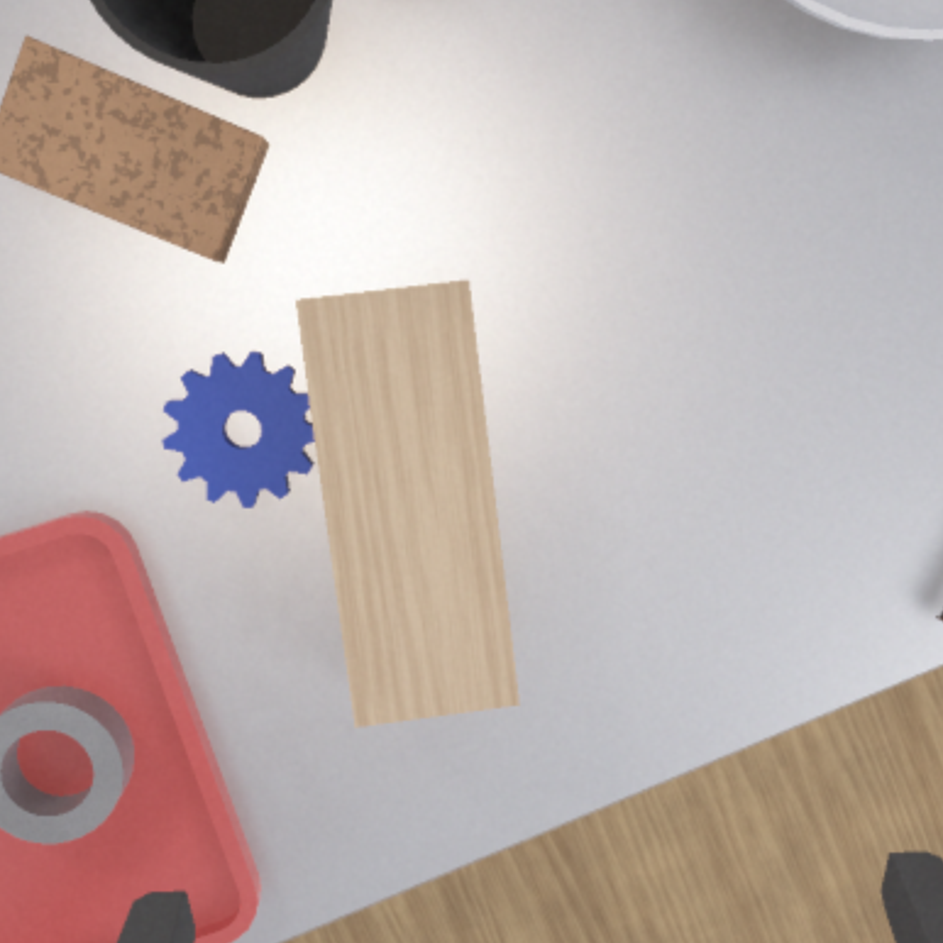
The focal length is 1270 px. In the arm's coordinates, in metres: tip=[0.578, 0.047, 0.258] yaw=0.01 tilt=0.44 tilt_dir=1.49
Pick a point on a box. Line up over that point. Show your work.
Box: at (125, 150)
Going straight down, the gripper lands at: (452, 485)
Error right in the picture ≈ -0.102 m
Error up in the picture ≈ 0.113 m
Picture right, in the arm's axes = (cos(yaw), sin(yaw)) = (cos(0.01), sin(0.01)) = (1.000, 0.010)
Picture up, in the arm's axes = (-sin(yaw), cos(yaw)) = (-0.010, 1.000)
Move = error right × picture right + error up × picture up = -0.102 × (1.000, 0.010) + 0.113 × (-0.010, 1.000) = (-0.103, 0.112) m
New position = tip + move = (0.578, 0.047) + (-0.103, 0.112) = (0.475, 0.159) m
Distance to move = √((-0.103)² + 0.112²) = 0.152 m
Lined up already (within 0.02 m)? 0.152 ≥ 0.02, so no
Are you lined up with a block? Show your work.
Block: at (409, 502)
Going straight down, the gripper lands at: (452, 485)
Error right in the picture ≈ -0.014 m
Error up in the picture ≈ -0.005 m
Picture right, in the arm's axes = (cos(yaw), sin(yaw)) = (cos(0.01), sin(0.01)) = (1.000, 0.010)
Picture up, in the arm's axes = (-sin(yaw), cos(yaw)) = (-0.010, 1.000)
Move = error right × picture right + error up × picture up = -0.014 × (1.000, 0.010) + (-0.005) × (-0.010, 1.000) = (-0.014, -0.005) m
New position = tip + move = (0.578, 0.047) + (-0.014, -0.005) = (0.564, 0.042) m
Distance to move = √((-0.014)² + (-0.005)²) = 0.015 m
Lined up (within 0.02 m)? 0.015 < 0.02, so yes
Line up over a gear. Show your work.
Gear: at (216, 443)
Going straight down, the gripper lands at: (452, 485)
Error right in the picture ≈ -0.082 m
Error up in the picture ≈ 0.014 m
Picture right, in the arm's axes = (cos(yaw), sin(yaw)) = (cos(0.01), sin(0.01)) = (1.000, 0.010)
Picture up, in the arm's axes = (-sin(yaw), cos(yaw)) = (-0.010, 1.000)
Move = error right × picture right + error up × picture up = -0.082 × (1.000, 0.010) + 0.014 × (-0.010, 1.000) = (-0.082, 0.013) m
New position = tip + move = (0.578, 0.047) + (-0.082, 0.013) = (0.496, 0.060) m
Distance to move = √((-0.082)² + 0.013²) = 0.083 m
Lined up already (within 0.02 m)? 0.083 ≥ 0.02, so no
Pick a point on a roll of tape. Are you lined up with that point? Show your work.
Roll of tape: at (35, 804)
Going straight down, the gripper lands at: (452, 485)
Error right in the picture ≈ -0.154 m
Error up in the picture ≈ -0.113 m
Picture right, in the arm's axes = (cos(yaw), sin(yaw)) = (cos(0.01), sin(0.01)) = (1.000, 0.010)
Picture up, in the arm's axes = (-sin(yaw), cos(yaw)) = (-0.010, 1.000)
Move = error right × picture right + error up × picture up = -0.154 × (1.000, 0.010) + (-0.113) × (-0.010, 1.000) = (-0.153, -0.115) m
New position = tip + move = (0.578, 0.047) + (-0.153, -0.115) = (0.425, -0.068) m
Distance to move = √((-0.153)² + (-0.115)²) = 0.191 m
Lined up (within 0.02 m)? 0.191 ≥ 0.02, so no
